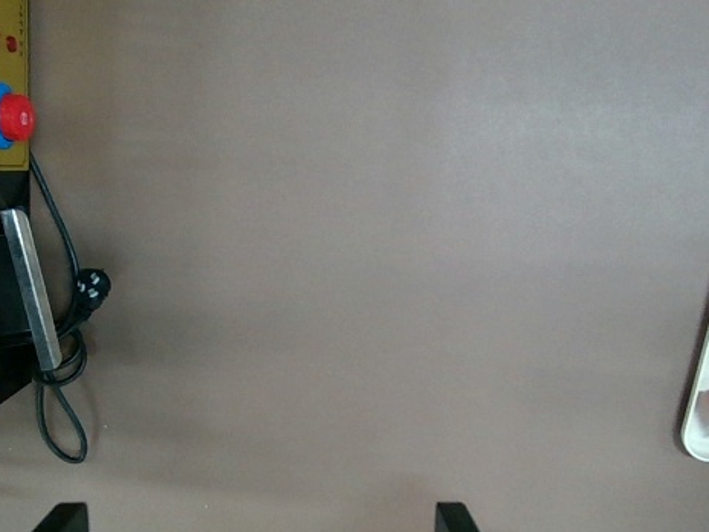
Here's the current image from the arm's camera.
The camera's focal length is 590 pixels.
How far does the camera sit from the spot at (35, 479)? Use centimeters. 64.5
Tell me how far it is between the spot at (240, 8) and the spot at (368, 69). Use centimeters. 13.6
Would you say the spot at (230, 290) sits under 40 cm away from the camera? nope
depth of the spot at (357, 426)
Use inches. 25.3
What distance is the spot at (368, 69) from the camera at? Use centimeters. 58.5
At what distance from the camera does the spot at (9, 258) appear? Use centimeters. 51.1
